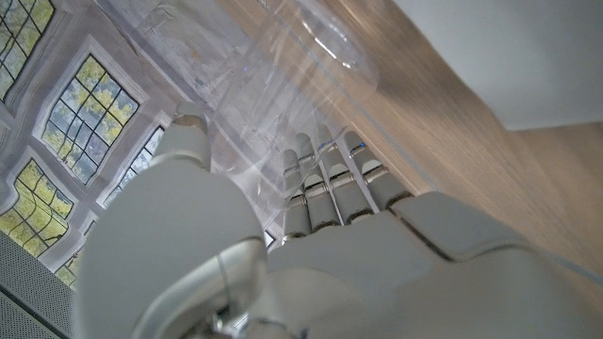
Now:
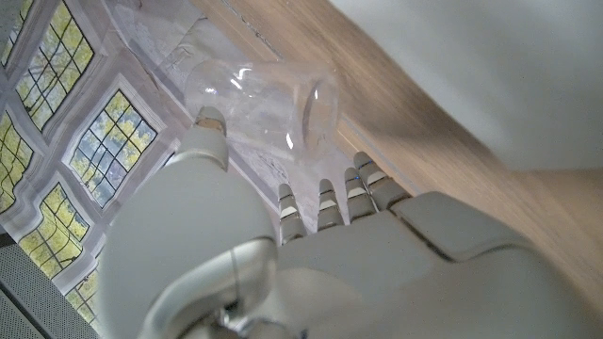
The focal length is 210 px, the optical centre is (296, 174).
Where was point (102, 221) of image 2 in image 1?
[87, 198]
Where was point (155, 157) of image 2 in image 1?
[140, 130]
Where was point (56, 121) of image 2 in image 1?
[19, 89]
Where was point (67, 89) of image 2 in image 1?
[27, 52]
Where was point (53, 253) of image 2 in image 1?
[35, 232]
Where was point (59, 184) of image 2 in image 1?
[33, 159]
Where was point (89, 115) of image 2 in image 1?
[58, 83]
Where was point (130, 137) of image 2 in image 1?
[109, 109]
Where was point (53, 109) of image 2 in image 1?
[13, 76]
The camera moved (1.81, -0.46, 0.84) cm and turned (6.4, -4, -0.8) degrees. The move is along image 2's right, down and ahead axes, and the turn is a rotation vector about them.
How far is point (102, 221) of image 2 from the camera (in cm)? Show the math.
Match in image 1: (87, 198)
Lens distortion: small
With the camera's turn undone = (87, 198) rotated by (-6.4, 4, 0.8) degrees = (111, 217)
Shift in x = 111 - 102 = 9 px, too small to triangulate
Depth by eye ≈ 59.9 cm
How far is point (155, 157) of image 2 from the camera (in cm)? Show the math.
Match in image 1: (140, 130)
Lens distortion: small
With the camera's turn undone = (140, 130) rotated by (-6.4, 4, 0.8) degrees = (164, 154)
Shift in x = 164 - 155 = 9 px, too small to triangulate
Depth by eye ≈ 56.1 cm
